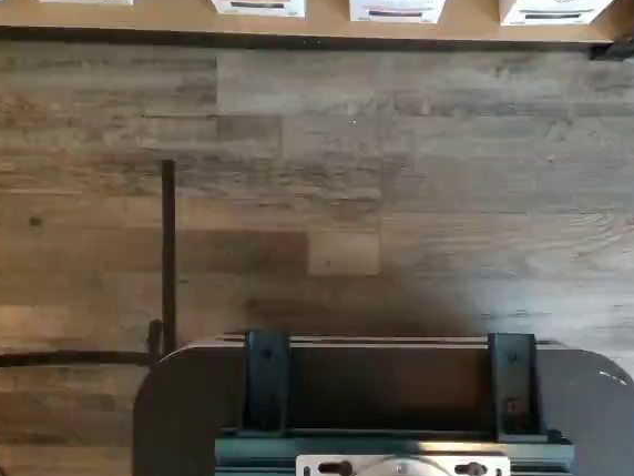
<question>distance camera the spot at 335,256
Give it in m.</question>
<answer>It's roughly 0.99 metres from the lens.</answer>
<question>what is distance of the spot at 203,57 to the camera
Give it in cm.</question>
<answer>Somewhere near 101 centimetres.</answer>
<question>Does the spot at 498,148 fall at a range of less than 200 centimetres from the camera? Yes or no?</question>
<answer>Yes</answer>
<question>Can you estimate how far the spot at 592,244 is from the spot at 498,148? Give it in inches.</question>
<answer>Straight line: 8 inches.</answer>
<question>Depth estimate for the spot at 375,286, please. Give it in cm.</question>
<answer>The depth is 98 centimetres.</answer>
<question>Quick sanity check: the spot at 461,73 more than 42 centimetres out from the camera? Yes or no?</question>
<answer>Yes</answer>
